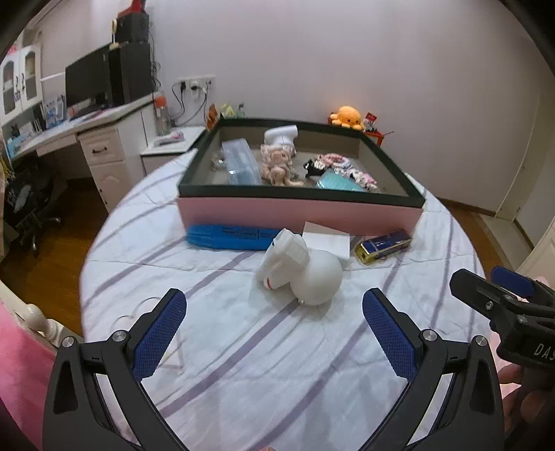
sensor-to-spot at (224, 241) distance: 8 in.
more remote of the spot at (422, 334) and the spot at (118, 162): The spot at (118, 162).
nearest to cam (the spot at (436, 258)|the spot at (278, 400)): The spot at (278, 400).
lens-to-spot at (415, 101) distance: 42 in.
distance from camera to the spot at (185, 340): 5 in.
